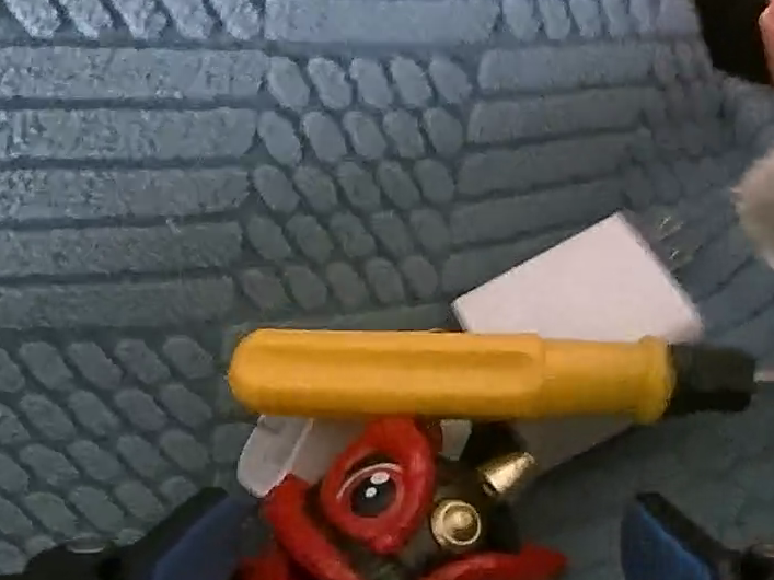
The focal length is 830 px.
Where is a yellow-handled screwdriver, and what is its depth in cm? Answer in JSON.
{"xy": [282, 372], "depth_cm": 15.7}
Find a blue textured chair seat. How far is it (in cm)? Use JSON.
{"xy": [34, 16], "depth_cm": 13.1}
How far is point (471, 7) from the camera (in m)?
0.18
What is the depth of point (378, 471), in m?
0.16
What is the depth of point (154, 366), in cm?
17.4
